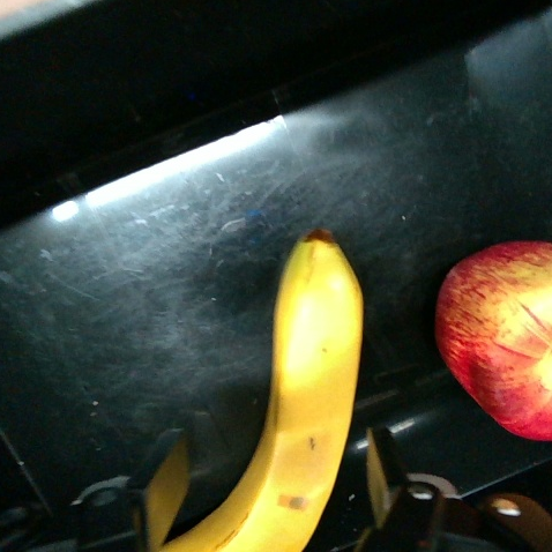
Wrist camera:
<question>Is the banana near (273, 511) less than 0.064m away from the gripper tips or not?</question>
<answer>Yes</answer>
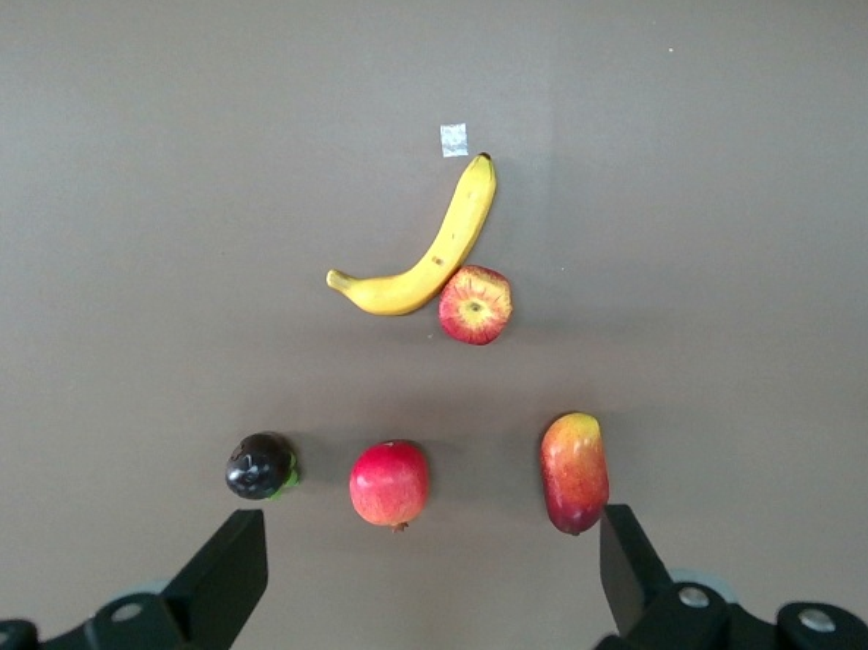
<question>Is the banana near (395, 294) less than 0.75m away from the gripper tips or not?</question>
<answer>Yes</answer>
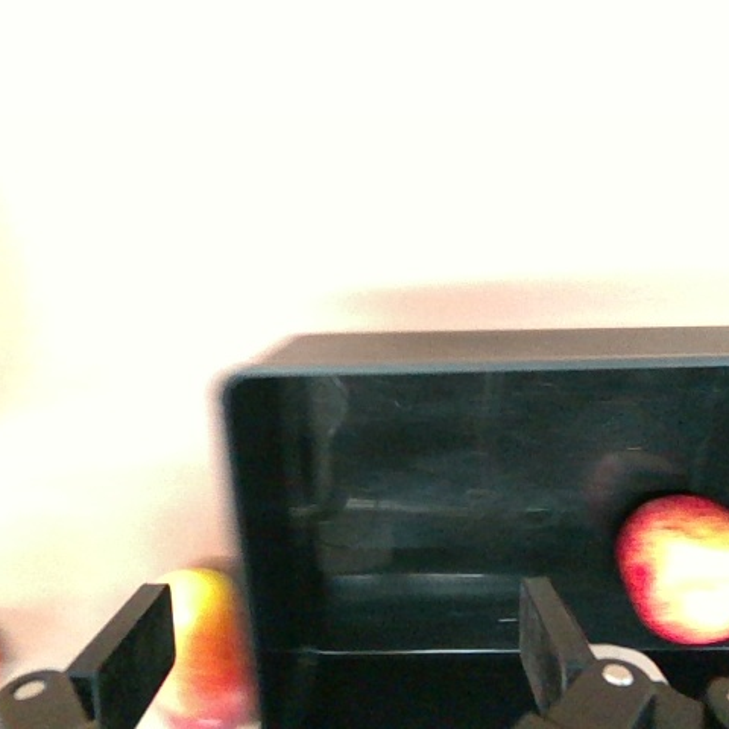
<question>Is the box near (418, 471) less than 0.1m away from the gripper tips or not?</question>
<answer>No</answer>
